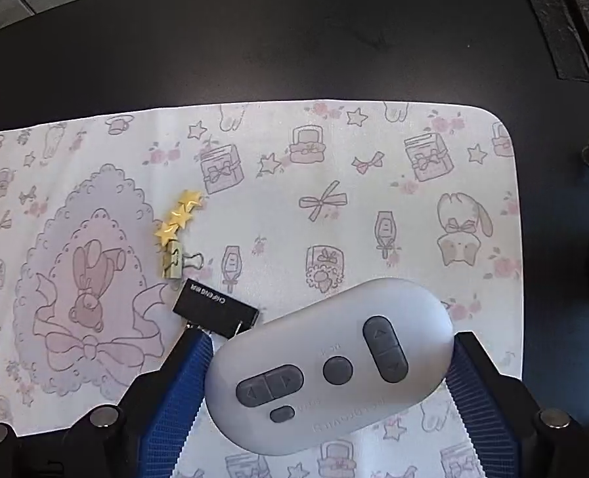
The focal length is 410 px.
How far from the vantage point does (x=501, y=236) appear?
31.8 centimetres

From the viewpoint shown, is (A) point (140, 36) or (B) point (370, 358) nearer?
(B) point (370, 358)

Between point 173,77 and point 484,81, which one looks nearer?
point 484,81

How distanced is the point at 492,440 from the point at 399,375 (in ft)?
0.109

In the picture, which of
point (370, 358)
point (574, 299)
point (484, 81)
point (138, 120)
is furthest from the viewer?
point (138, 120)

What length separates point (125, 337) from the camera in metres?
0.345

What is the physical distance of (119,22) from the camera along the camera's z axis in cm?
42.0

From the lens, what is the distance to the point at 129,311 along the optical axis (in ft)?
1.144

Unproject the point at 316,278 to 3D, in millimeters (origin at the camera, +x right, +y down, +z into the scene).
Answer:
(18, 32, 333)

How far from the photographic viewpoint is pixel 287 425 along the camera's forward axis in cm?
10.6

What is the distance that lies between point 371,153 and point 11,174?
417mm

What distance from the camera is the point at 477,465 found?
0.936 feet

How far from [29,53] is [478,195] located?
594mm

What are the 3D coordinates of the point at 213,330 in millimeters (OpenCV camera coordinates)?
(-68, 75, 324)

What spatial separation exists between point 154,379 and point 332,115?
1.024 ft

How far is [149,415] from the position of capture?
0.078 metres

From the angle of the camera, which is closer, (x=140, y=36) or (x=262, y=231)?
(x=262, y=231)

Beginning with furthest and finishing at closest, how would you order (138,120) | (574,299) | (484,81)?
1. (138,120)
2. (484,81)
3. (574,299)

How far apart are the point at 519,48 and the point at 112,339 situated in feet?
1.660

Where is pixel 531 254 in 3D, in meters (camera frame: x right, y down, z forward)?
(0.207, 0.015, 0.312)

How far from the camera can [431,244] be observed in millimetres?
325

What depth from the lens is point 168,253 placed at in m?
0.345

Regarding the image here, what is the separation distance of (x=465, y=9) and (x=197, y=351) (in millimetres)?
438
